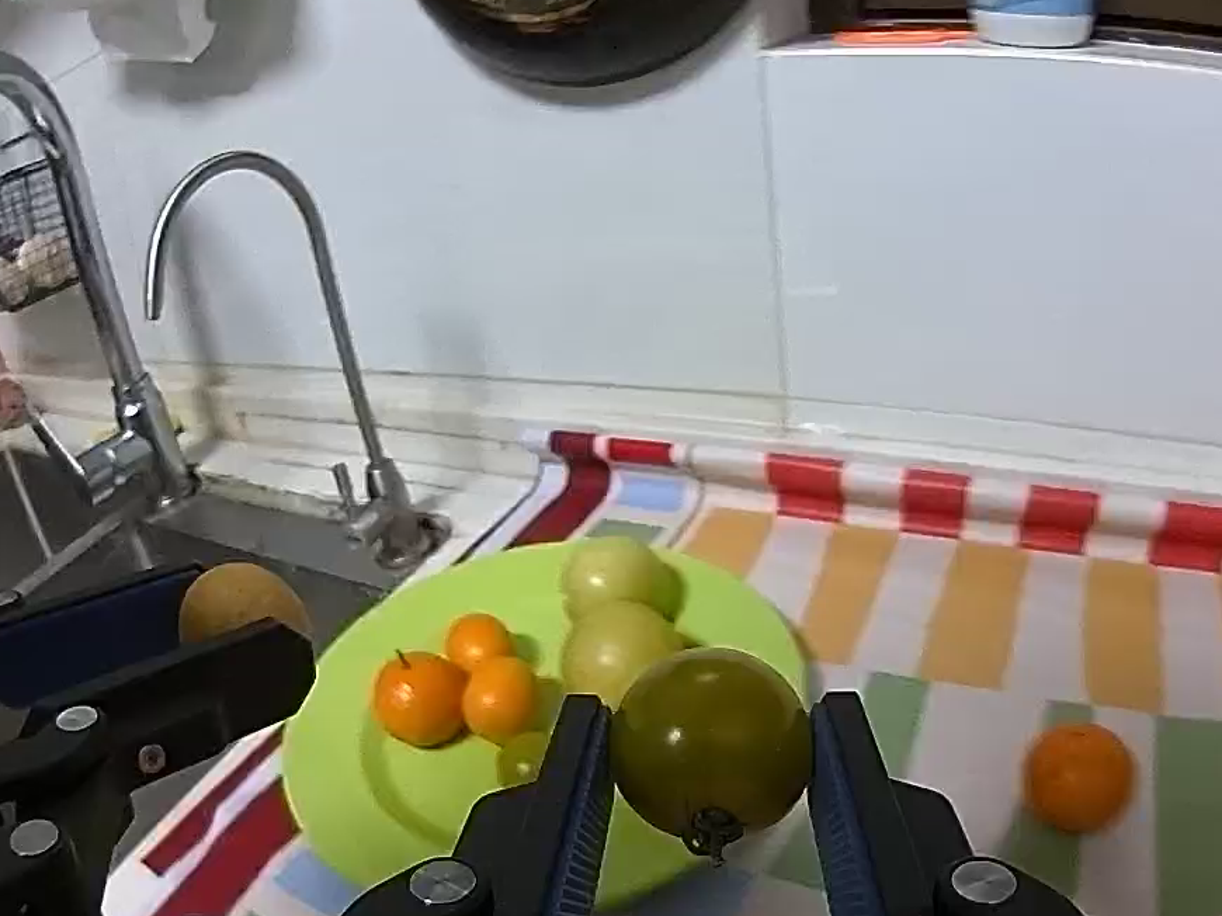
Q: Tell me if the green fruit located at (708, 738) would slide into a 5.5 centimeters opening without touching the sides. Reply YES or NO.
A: YES.
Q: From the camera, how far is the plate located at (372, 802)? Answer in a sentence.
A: The plate located at (372, 802) appears at a camera distance of 30 centimeters.
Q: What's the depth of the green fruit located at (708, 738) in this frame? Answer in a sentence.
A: The depth of the green fruit located at (708, 738) is 11 centimeters.
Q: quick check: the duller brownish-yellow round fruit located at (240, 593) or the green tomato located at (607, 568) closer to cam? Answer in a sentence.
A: Comparing the duller brownish-yellow round fruit located at (240, 593) with the green tomato located at (607, 568), the nearer to the camera is the duller brownish-yellow round fruit.
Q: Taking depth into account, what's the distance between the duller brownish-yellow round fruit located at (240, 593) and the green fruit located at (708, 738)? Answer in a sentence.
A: The 3D distance between the duller brownish-yellow round fruit located at (240, 593) and the green fruit located at (708, 738) comes to 10 centimeters.
